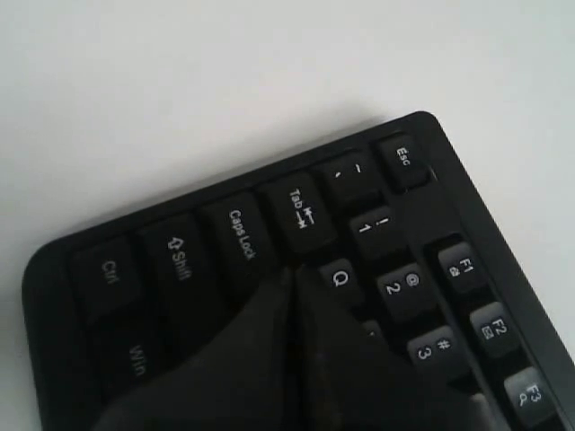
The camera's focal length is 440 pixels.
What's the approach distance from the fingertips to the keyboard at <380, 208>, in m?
about 0.025 meters
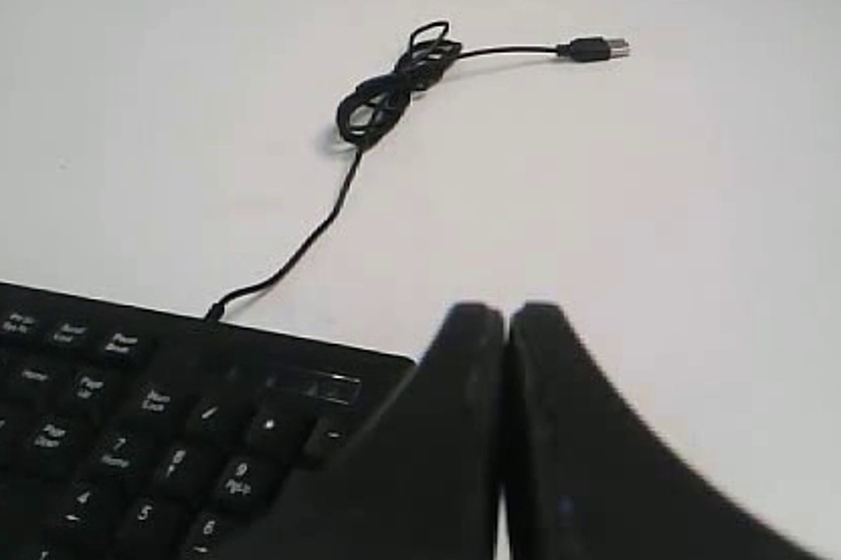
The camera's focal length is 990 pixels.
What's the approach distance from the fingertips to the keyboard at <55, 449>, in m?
about 0.148 meters
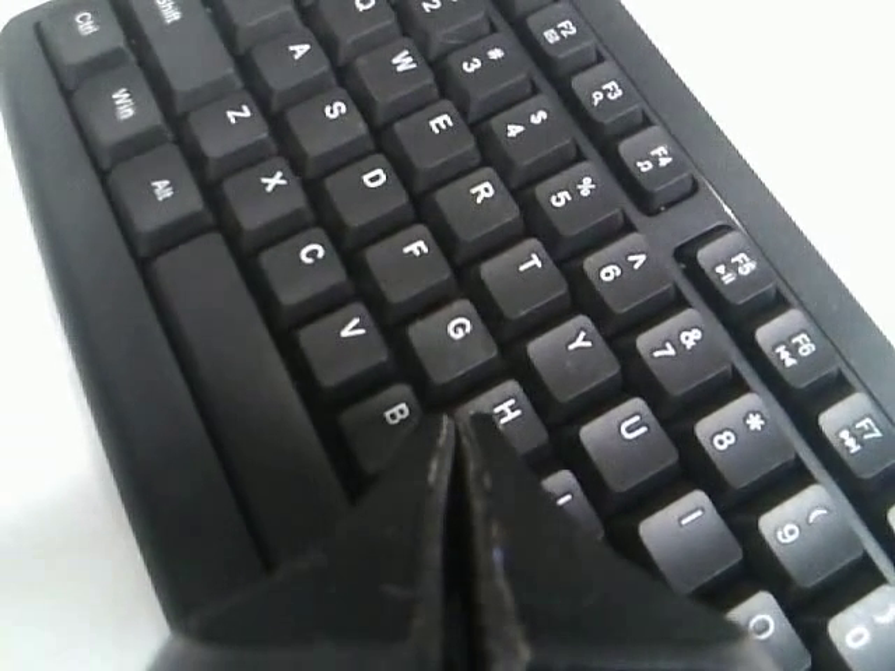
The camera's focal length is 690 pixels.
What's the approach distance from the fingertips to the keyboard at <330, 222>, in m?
about 0.042 meters
